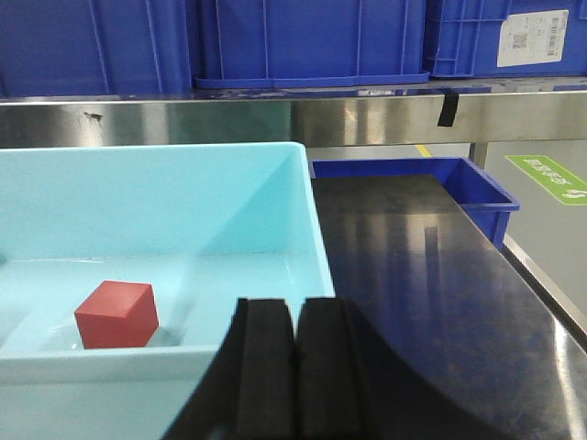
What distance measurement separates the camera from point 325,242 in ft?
1.40

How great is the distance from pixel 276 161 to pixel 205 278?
110 mm

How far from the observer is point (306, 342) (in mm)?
93

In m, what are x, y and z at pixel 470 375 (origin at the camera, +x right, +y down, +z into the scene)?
(0.110, 0.105, 0.279)

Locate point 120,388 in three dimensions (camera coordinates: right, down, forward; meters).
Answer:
(-0.064, 0.069, 0.173)

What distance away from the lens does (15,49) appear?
0.54m

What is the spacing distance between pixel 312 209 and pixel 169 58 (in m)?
0.38

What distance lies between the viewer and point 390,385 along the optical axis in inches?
3.08

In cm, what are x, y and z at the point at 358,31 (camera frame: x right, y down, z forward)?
(9.8, -25.4, 66.6)

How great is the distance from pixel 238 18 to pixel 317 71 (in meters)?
0.14

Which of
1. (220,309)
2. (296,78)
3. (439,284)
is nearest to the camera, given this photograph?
(220,309)

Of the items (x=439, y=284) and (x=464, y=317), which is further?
(x=439, y=284)

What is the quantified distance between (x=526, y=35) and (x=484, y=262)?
1.580 ft

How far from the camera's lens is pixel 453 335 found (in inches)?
12.28

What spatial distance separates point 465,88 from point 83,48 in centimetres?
46.0

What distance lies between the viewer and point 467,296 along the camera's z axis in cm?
35.1

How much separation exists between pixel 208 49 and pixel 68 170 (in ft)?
1.20

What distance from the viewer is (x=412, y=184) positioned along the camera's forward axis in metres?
0.55

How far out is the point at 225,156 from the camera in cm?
36.2

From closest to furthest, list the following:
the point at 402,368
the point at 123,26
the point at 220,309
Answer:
1. the point at 402,368
2. the point at 220,309
3. the point at 123,26

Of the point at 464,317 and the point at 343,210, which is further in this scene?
the point at 343,210

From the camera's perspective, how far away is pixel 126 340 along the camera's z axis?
0.28m

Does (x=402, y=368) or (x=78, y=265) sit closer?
(x=402, y=368)
